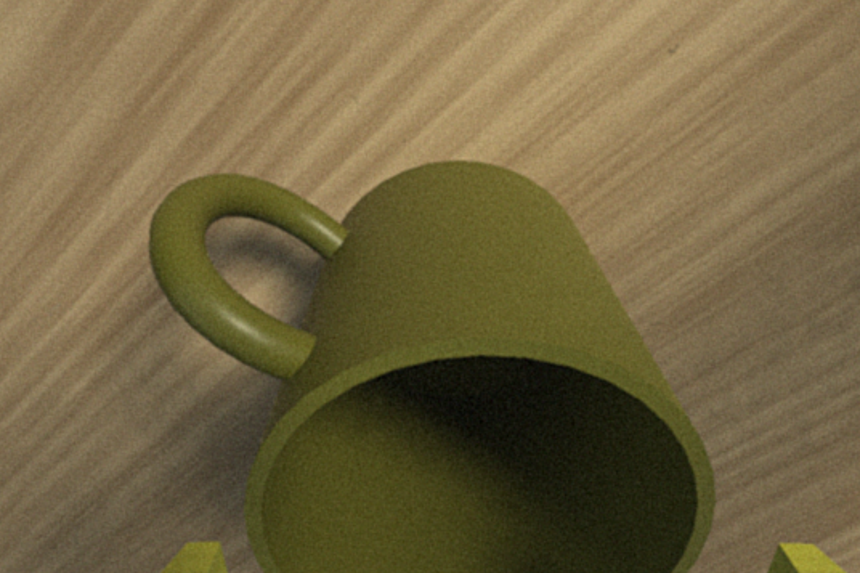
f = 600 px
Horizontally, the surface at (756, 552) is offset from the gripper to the right.
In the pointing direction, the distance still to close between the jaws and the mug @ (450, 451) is 81 millimeters.
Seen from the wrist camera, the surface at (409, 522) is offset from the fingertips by 14 millimeters to the left.
